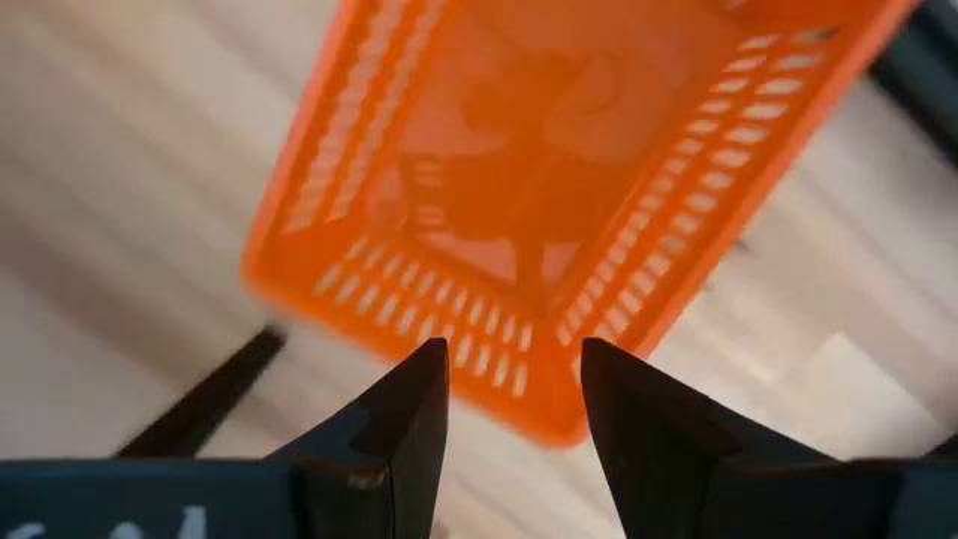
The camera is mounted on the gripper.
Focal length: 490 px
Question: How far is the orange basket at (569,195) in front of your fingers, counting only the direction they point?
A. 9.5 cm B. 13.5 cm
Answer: A

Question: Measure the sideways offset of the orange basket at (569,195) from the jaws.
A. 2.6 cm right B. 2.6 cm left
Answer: A

